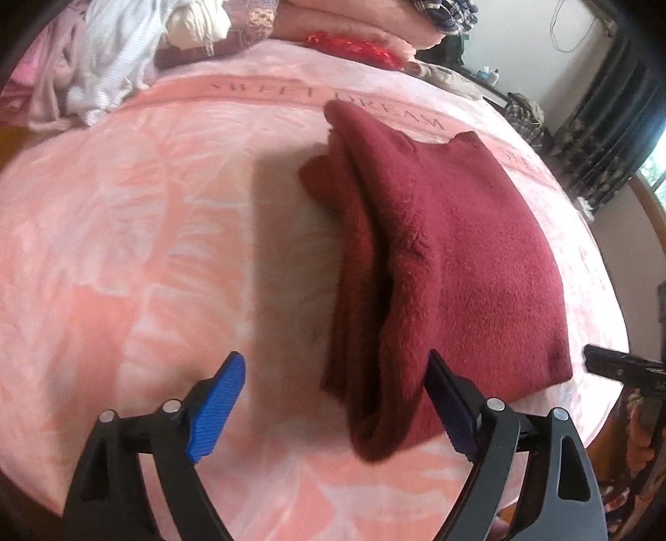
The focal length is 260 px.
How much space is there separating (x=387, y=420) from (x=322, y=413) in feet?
0.210

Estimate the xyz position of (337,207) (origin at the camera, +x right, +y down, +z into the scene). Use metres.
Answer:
(0.005, -0.061, 0.205)

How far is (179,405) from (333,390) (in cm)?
8.2

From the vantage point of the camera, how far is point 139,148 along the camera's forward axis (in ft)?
0.679

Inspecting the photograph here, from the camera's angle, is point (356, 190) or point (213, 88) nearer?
point (356, 190)

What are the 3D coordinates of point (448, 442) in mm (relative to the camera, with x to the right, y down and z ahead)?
(84, 116, 144)

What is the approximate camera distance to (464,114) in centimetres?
45.9

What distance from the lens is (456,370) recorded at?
12.5cm

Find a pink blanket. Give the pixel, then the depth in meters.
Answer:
(146, 250), 0.161 meters

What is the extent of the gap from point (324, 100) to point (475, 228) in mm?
307

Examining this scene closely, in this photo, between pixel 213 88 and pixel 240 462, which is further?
pixel 213 88

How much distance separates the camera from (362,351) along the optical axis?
11.2 cm

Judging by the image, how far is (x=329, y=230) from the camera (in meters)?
0.203

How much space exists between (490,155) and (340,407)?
0.325 meters

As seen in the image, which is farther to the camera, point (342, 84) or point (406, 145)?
point (342, 84)

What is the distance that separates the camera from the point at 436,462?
0.135 metres

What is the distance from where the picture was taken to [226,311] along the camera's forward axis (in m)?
0.158

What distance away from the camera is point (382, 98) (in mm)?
370
